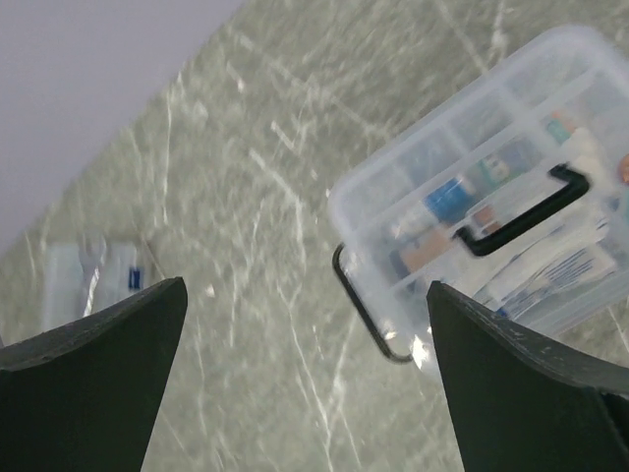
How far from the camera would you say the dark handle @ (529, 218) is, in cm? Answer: 24.1 cm
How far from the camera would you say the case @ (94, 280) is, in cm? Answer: 49.9 cm
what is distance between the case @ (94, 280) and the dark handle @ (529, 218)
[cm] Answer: 46.4 cm
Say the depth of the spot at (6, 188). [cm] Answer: 56.2 cm
